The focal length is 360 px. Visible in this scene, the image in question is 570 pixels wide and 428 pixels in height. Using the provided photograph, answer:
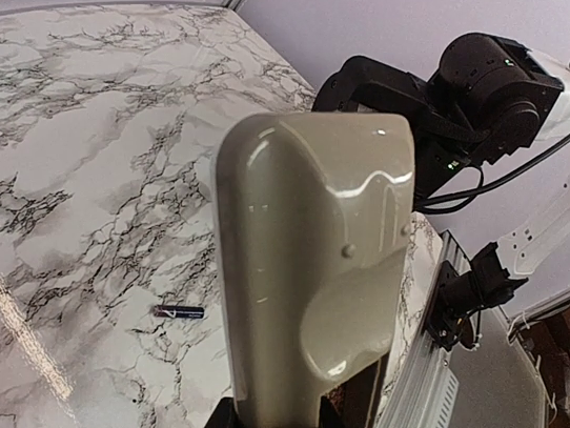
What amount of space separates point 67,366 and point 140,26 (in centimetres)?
50.0

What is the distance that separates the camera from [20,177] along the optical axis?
0.26 m

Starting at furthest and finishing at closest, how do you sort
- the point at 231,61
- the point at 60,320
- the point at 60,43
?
the point at 231,61
the point at 60,43
the point at 60,320

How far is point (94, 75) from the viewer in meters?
0.37

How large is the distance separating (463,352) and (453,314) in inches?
2.78

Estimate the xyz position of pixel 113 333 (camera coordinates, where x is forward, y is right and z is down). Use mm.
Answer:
(241, -133, 92)

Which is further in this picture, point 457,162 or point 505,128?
point 457,162

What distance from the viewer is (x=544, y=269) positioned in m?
0.63

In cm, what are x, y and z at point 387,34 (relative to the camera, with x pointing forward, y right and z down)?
(63.2, 20.7, -36.0)

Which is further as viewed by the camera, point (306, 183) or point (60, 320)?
point (60, 320)

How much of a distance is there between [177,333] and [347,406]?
0.714ft

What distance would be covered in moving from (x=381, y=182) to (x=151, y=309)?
259 mm

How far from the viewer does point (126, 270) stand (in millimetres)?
278

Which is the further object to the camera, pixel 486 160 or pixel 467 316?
pixel 467 316

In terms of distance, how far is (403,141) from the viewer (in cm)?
6.9

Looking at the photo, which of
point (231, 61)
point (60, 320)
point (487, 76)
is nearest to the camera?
point (487, 76)

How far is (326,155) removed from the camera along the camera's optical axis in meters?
0.06

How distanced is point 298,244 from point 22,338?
247 millimetres

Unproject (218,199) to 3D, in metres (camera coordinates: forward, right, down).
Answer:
(0.060, -0.011, -0.003)

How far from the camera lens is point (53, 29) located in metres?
0.37

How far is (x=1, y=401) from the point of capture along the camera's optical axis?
6.39 inches

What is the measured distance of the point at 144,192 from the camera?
0.33 m

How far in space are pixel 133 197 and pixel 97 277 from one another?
92 millimetres
